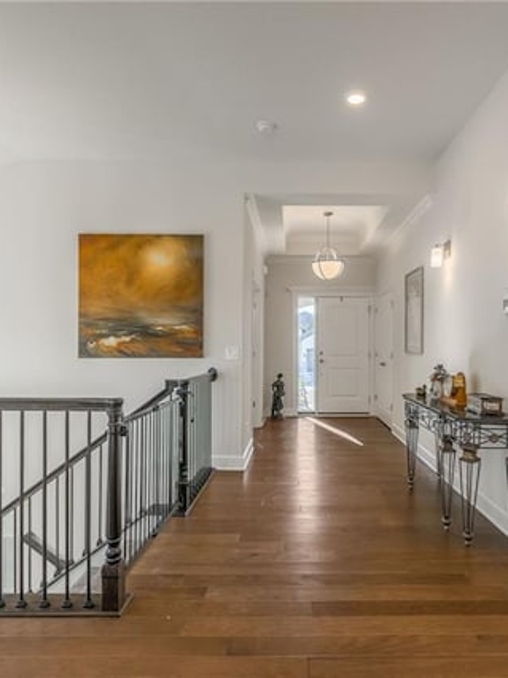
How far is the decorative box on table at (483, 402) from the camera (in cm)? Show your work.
Edge pixels: (467, 403), (503, 405)
Actual size ≈ 21.7 cm
Size in the image = √((503 - 467)² + (405 - 403)²) = 36 px
Focal length ≈ 500 px
Depth = focal length × actual size / size in the image = 500 × 21.7 / 36 = 301.4 cm
